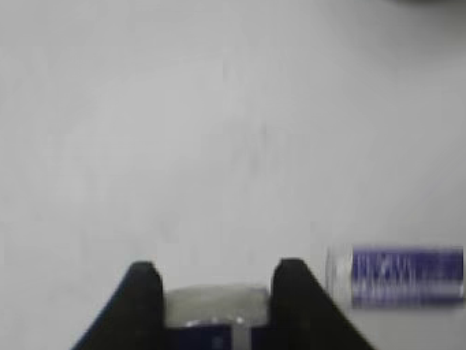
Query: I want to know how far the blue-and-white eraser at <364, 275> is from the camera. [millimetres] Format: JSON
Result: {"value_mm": 241}
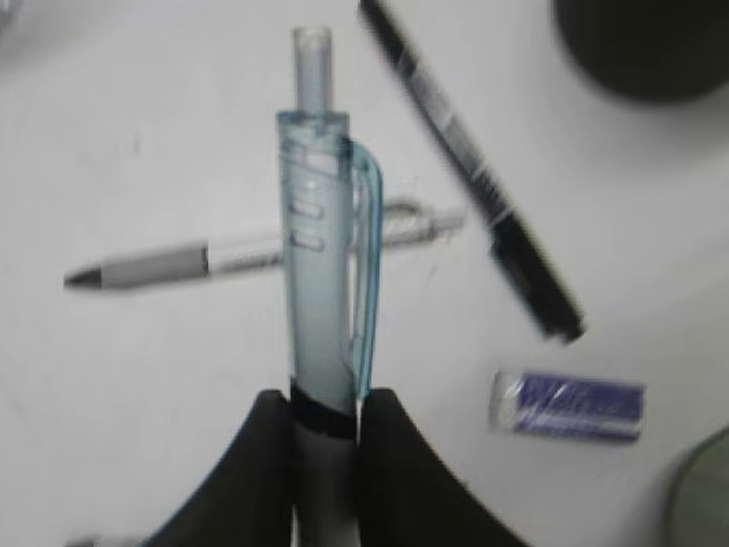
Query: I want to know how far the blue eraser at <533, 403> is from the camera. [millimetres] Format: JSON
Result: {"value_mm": 232}
